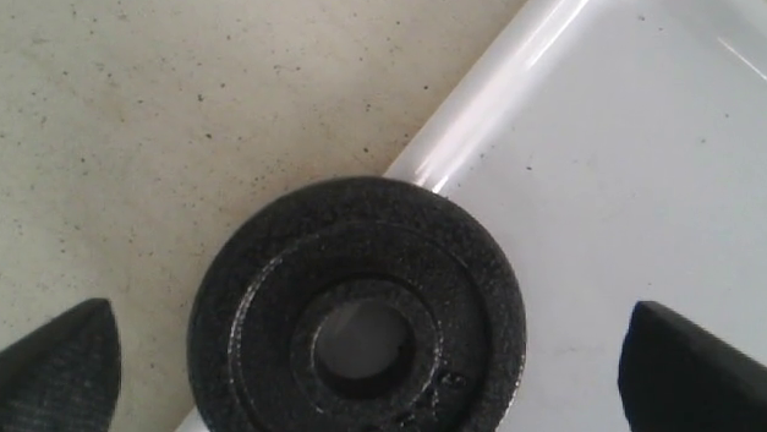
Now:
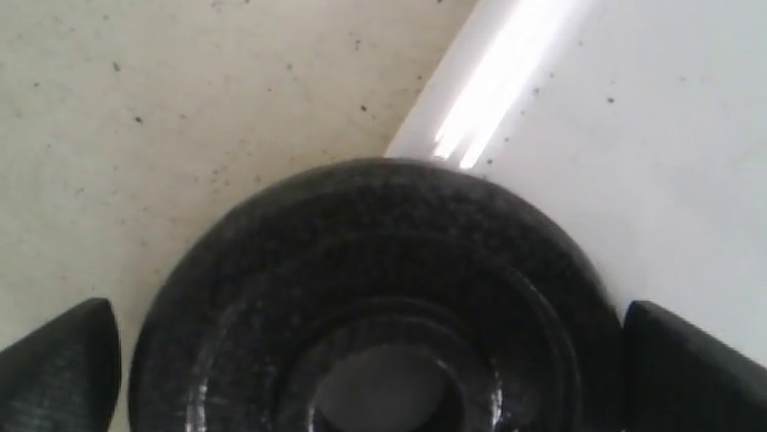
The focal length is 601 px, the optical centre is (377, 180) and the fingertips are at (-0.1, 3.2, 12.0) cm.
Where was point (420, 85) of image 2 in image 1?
[406, 140]
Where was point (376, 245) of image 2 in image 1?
[372, 230]
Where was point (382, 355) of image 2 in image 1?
[366, 307]
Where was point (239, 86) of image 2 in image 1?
[283, 123]
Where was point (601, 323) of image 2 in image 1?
[510, 299]
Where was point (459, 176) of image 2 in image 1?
[431, 194]
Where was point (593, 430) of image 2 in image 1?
[501, 378]
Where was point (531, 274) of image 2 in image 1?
[469, 261]
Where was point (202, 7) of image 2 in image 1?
[266, 68]
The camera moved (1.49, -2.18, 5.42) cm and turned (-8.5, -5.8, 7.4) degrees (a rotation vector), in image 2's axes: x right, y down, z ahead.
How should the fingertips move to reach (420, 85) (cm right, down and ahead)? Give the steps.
In image 1: (406, 140)
Lens distortion: small
Corrected for the turn = (406, 140) rotated by (8.5, 5.8, -7.4) degrees = (457, 41)
Disparity in y = 41 - 85 = -44 px
Pixels from centre = 41 - 180 = -139 px
Depth = (focal length × move down - pixels from centre × move ahead) / disparity = (601 × (-2.18) - (-139) × 5.42) / (-44) = (-1310.18 - (-753.38)) / (-44) = -556.8 / (-44) = 12.7 cm
Right of the camera = (x - centre x) × depth / focal length = (420 - 377) × 12.7 / 601 = 0.9 cm
Down from the camera = (y - centre y) × depth / focal length = (85 - 180) × 12.7 / 601 = -2.0 cm
Offset = (right, down, depth) - fingertips = (0.9, -2.0, 12.7) - (-0.1, 3.2, 12.0) = (1.0, -5.2, 0.7) cm
Would the fingertips close on that exact spot? no
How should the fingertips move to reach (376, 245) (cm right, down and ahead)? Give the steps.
In image 1: (372, 230)
Lens distortion: small
Corrected for the turn = (372, 230) rotated by (8.5, 5.8, -7.4) degrees = (434, 137)
Disparity in y = 137 - 245 = -108 px
Pixels from centre = 137 - 180 = -43 px
Depth = (focal length × move down - pixels from centre × move ahead) / disparity = (601 × (-2.18) - (-43) × 5.42) / (-108) = (-1310.18 - (-233.06)) / (-108) = -1077.12 / (-108) = 10.0 cm
Right of the camera = (x - centre x) × depth / focal length = (376 - 377) × 10.0 / 601 = 0.0 cm
Down from the camera = (y - centre y) × depth / focal length = (245 - 180) × 10.0 / 601 = 1.1 cm
Offset = (right, down, depth) - fingertips = (0.0, 1.1, 10.0) - (-0.1, 3.2, 12.0) = (0.1, -2.1, -2.0) cm
Would the fingertips close on that exact spot? no
